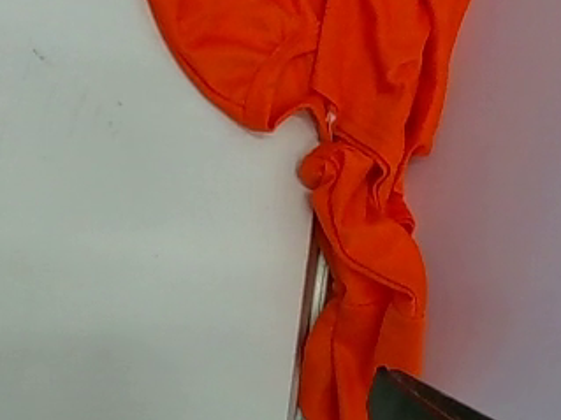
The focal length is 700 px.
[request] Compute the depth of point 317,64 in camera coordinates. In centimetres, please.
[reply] 42.0
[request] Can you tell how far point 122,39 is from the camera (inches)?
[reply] 14.0
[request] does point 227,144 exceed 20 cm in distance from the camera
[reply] yes
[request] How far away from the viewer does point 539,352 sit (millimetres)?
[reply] 380
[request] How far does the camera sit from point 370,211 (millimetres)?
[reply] 411
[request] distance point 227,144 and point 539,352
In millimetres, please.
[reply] 198
